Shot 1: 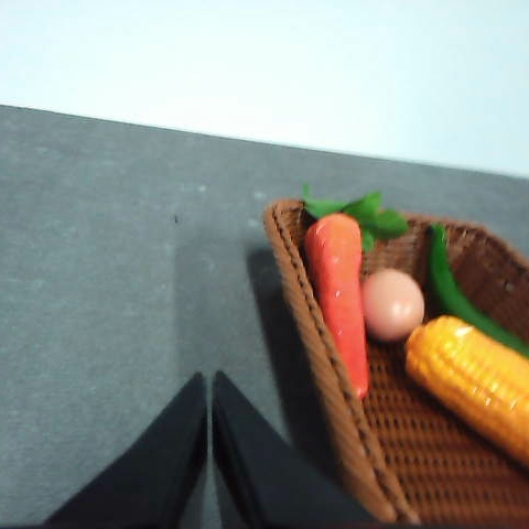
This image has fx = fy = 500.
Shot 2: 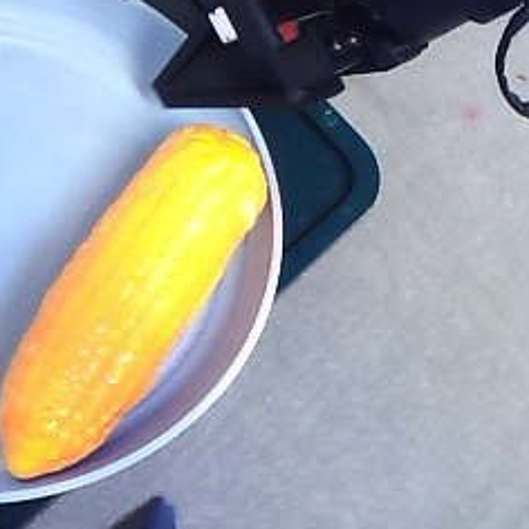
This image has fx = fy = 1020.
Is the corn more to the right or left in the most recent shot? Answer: left
